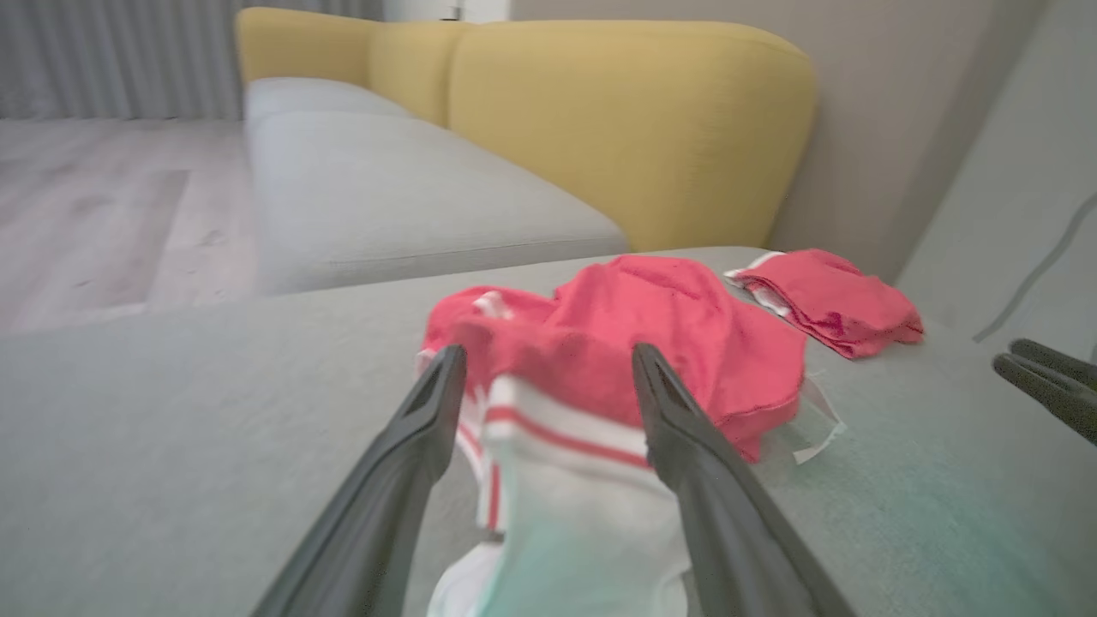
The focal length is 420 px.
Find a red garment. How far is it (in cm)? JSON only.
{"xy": [847, 309], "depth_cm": 38.8}
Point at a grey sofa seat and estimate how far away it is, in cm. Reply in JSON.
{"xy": [394, 204], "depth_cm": 60.9}
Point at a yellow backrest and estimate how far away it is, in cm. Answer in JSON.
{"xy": [653, 112], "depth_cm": 72.2}
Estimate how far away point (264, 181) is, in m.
0.76
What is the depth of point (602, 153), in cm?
84.1
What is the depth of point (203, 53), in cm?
256.8
